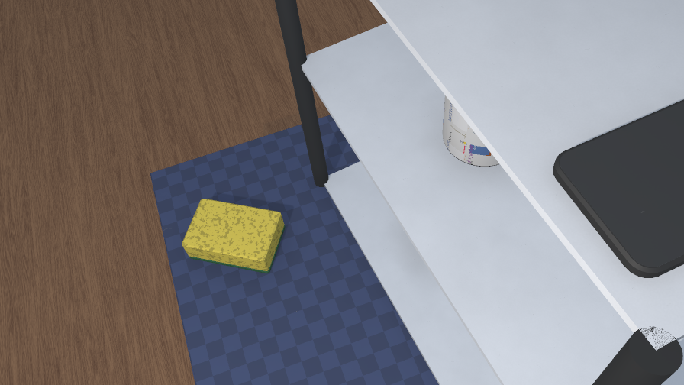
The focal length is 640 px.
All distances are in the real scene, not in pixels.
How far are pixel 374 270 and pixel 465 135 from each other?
0.927 feet

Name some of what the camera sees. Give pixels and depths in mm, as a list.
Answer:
- sponge (234, 235): 795 mm

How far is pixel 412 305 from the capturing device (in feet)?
2.486

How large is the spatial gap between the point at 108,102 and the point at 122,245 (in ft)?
1.625

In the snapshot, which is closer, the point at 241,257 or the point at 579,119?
the point at 579,119

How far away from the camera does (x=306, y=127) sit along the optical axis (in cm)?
76.4

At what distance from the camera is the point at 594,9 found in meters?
0.368

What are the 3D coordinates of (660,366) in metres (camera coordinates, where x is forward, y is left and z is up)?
(0.255, -0.127, -0.069)

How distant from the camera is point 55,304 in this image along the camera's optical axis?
4.959ft

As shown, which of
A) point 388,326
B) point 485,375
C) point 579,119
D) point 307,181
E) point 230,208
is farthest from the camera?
point 307,181

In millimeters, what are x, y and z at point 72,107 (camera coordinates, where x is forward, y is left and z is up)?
(1858, 782, 247)

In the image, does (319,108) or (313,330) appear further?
(319,108)

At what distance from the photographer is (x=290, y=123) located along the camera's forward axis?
1.753 meters

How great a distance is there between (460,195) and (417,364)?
0.246 metres

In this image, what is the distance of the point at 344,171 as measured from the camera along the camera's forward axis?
2.862 ft

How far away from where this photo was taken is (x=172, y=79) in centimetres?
188.6

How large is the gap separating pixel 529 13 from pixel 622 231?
0.498 feet

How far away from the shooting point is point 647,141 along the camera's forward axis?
0.305 metres
